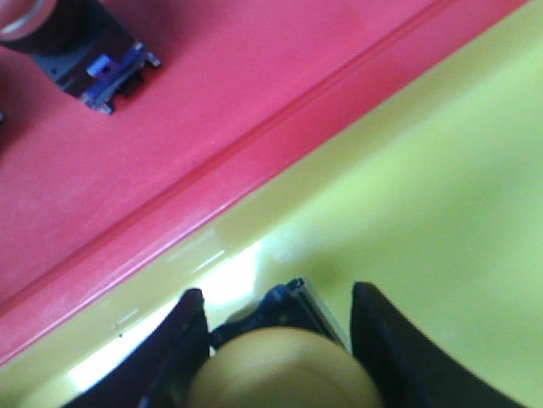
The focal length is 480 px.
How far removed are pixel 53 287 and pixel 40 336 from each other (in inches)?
0.63

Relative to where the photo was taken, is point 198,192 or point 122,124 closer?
point 198,192

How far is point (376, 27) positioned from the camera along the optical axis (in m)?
0.182

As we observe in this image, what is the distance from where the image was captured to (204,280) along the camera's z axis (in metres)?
0.185

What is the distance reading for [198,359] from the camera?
0.095 metres

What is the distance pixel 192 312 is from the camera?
0.099 m

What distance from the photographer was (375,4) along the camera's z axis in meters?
0.183

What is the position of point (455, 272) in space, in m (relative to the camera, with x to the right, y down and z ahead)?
(0.067, 0.025, 0.177)

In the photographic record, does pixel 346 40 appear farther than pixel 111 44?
Yes

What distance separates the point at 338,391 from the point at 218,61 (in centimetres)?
14.0

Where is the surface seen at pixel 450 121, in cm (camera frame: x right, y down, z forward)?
(6.7, -3.1, 18.0)

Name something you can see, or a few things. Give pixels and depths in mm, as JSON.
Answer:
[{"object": "red button", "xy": [58, 22], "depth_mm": 138}, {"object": "red tray", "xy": [259, 66], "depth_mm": 186}, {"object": "yellow tray", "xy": [473, 194], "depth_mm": 178}]

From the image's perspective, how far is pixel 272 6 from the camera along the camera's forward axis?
0.187 m

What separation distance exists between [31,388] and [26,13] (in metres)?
0.135

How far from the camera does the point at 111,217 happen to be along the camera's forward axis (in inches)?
7.45

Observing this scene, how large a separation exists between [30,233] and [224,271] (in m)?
0.079

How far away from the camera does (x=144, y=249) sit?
15.7 centimetres
